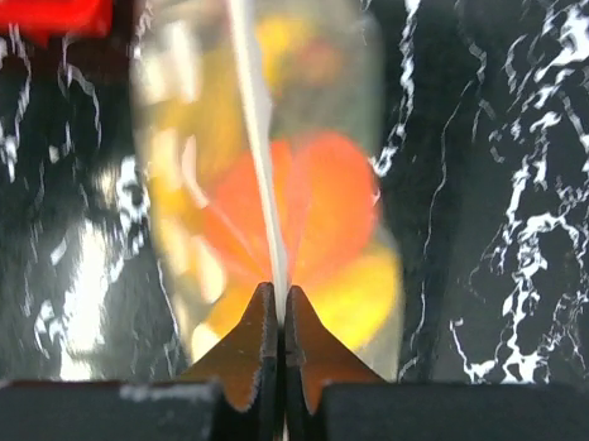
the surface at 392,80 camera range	36.7cm.
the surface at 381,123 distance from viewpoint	36.9cm.
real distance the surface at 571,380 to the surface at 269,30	36.0cm.
